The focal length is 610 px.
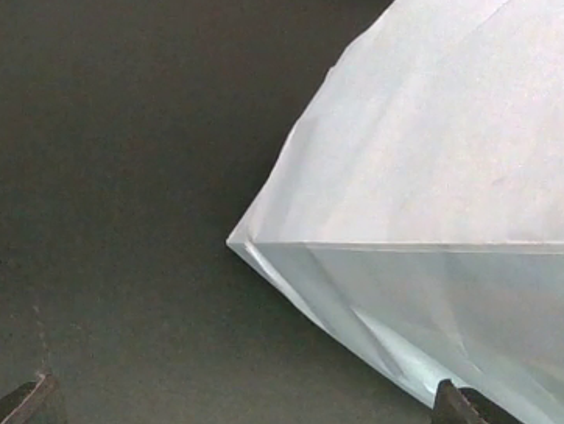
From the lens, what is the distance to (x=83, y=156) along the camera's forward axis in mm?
288

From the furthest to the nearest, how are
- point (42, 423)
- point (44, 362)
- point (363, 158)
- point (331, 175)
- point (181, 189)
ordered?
point (181, 189)
point (44, 362)
point (331, 175)
point (363, 158)
point (42, 423)

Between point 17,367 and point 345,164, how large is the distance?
16.8cm

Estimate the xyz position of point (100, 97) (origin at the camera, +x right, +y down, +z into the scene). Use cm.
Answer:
(-9.1, -5.7, 30.1)

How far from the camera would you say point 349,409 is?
30.3cm

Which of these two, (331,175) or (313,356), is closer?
(331,175)

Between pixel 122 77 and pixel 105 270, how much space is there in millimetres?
101

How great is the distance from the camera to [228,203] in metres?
0.31

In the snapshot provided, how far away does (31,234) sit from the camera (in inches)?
10.53

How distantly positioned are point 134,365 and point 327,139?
13.9cm

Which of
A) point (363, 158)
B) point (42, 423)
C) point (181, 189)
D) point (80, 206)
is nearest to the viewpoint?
point (42, 423)

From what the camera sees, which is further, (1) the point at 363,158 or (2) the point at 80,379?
(2) the point at 80,379

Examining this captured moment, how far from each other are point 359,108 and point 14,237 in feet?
0.55

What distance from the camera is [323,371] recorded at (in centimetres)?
30.3

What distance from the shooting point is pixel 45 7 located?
0.30 m

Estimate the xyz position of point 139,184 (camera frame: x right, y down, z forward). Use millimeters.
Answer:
(-70, -13, 295)

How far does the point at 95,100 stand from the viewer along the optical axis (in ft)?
0.98

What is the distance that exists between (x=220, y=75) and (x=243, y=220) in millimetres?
89

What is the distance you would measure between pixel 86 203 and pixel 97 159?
0.076ft

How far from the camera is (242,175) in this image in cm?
31.9

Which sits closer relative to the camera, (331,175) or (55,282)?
(331,175)

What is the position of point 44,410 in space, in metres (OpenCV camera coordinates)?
(-0.033, 0.028, 0.084)

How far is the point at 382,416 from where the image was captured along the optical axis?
309 mm
